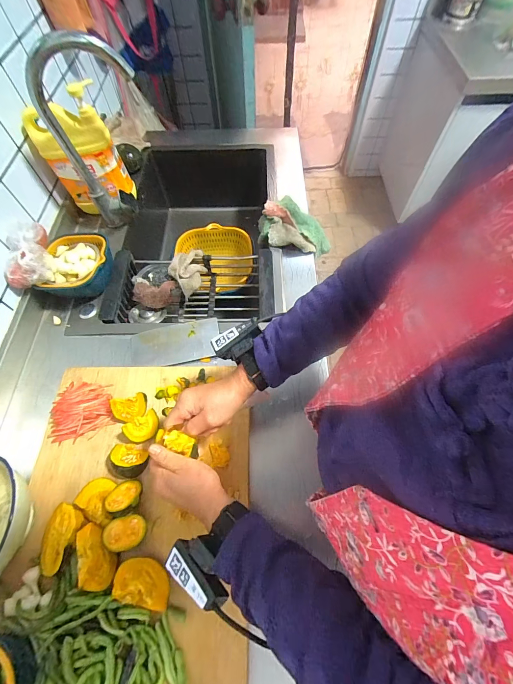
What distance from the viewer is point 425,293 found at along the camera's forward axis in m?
0.209

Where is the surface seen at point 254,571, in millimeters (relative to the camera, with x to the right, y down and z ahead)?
(-2, 217, 282)

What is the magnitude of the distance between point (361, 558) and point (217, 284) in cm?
65.8

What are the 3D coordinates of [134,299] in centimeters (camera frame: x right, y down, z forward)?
(-28.2, -9.9, 68.8)

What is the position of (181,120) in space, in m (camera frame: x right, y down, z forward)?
(-0.460, -1.362, 1.835)

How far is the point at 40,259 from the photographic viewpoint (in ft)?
1.862

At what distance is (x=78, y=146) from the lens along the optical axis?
0.632 metres

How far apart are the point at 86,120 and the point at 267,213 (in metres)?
0.416

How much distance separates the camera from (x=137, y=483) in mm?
448

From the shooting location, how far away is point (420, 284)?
0.218 meters

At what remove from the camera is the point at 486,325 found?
0.516 ft

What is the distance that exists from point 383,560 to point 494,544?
0.068 metres

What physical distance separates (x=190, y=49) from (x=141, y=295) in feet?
5.617

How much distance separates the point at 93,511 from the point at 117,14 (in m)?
1.408

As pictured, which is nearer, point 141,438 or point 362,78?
point 141,438

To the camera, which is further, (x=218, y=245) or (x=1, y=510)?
(x=218, y=245)

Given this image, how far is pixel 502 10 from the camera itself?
1376 mm

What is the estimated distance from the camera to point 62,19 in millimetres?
720

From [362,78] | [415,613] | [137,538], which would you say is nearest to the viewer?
[415,613]

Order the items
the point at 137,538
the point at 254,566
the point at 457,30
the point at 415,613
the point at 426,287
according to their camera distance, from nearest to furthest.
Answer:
the point at 415,613, the point at 426,287, the point at 254,566, the point at 137,538, the point at 457,30

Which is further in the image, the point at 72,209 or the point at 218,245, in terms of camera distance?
the point at 218,245

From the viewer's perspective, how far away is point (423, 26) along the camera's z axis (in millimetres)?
1566

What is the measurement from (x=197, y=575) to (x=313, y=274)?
1.914 ft
